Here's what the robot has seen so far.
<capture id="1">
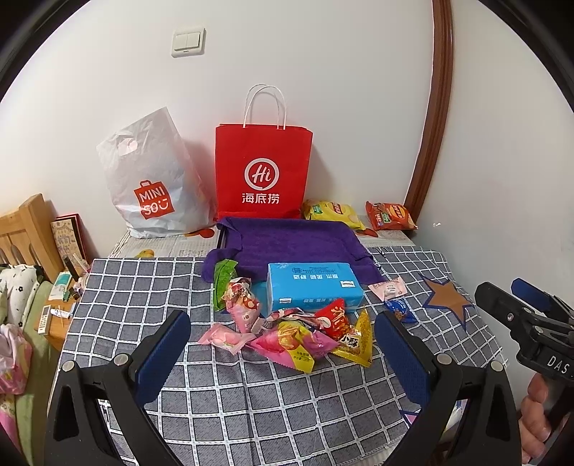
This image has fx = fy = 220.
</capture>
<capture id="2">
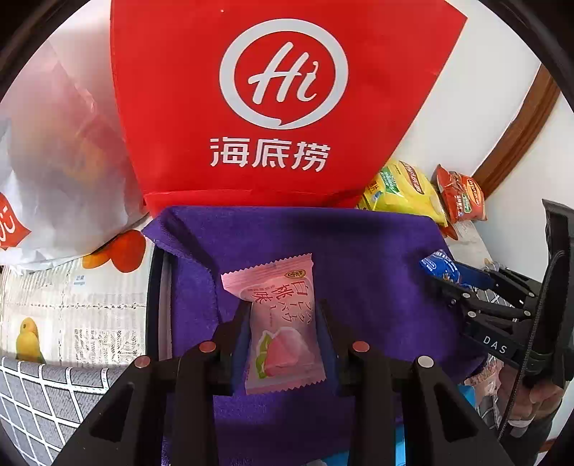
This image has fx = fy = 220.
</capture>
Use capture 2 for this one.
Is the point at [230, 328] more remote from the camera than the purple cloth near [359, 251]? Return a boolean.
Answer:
False
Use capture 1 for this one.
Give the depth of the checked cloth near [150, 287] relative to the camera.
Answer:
Approx. 0.376 m
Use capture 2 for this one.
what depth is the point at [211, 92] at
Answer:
Approx. 0.108 m
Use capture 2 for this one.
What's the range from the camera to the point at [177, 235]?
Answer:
Approx. 0.171 m
